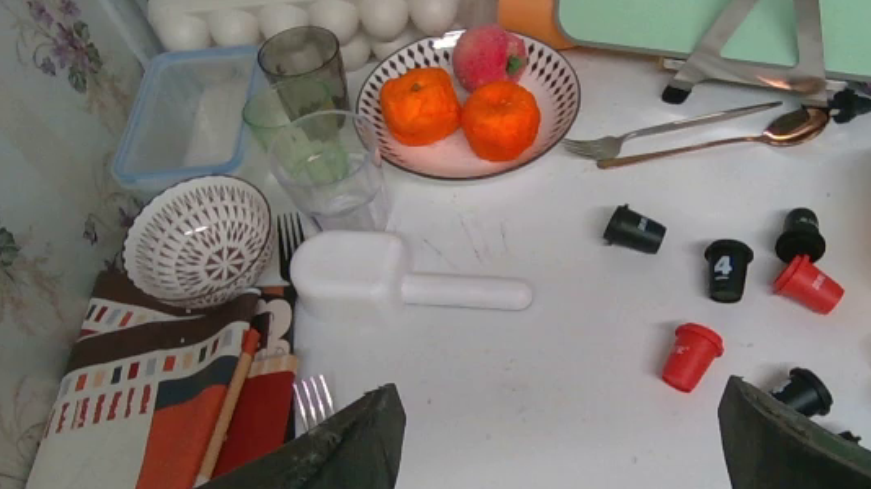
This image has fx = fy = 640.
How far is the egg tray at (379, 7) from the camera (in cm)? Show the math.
Actual size ≈ 28.4 cm
Opposite edges: (158, 34), (457, 8)
Size in the image = √((457 - 158)² + (34 - 8)²) = 300 px
Distance from the camera = focal length × actual size / size in the image = 640 × 28.4 / 300 = 60.6 cm
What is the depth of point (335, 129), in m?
0.526
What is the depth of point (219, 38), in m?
0.604
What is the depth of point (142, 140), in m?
0.540
